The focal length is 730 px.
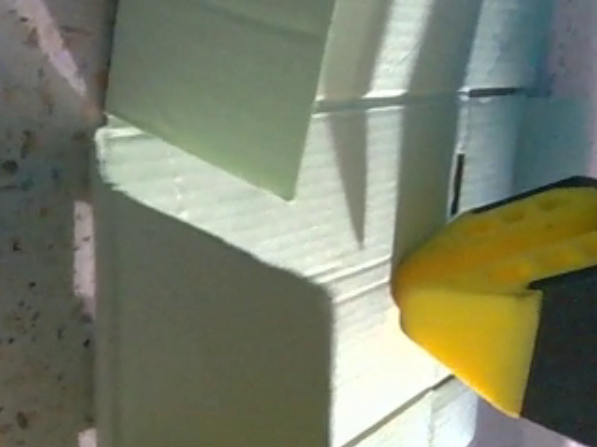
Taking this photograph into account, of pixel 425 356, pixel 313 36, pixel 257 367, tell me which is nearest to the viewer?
pixel 257 367

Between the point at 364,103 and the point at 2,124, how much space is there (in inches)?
4.10

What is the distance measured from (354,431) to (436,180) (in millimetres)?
81

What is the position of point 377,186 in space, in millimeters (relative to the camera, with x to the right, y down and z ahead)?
(21, -10, 204)

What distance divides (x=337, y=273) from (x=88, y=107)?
94mm

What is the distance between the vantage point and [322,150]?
18.0cm

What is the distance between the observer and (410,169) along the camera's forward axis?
219 mm

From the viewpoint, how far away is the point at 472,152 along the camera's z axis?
252 millimetres

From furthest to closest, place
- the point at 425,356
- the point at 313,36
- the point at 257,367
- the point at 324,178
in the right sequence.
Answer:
1. the point at 425,356
2. the point at 324,178
3. the point at 313,36
4. the point at 257,367

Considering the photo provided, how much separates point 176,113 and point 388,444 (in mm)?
167

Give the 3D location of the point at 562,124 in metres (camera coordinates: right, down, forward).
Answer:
(0.107, -0.040, 0.318)

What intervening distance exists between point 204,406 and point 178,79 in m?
0.06

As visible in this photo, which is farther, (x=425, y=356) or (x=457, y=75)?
(x=425, y=356)

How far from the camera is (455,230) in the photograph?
23.4cm

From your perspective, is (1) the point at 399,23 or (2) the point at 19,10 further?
(1) the point at 399,23

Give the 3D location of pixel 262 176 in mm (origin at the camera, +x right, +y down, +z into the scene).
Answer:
(-5, -7, 105)

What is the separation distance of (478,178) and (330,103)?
3.88 inches

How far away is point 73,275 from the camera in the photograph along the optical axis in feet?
0.41

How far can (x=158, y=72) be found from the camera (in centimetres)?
11.6

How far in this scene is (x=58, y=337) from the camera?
0.411ft

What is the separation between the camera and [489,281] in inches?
7.79

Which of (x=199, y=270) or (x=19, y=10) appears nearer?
(x=199, y=270)

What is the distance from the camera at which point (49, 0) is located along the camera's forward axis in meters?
0.11
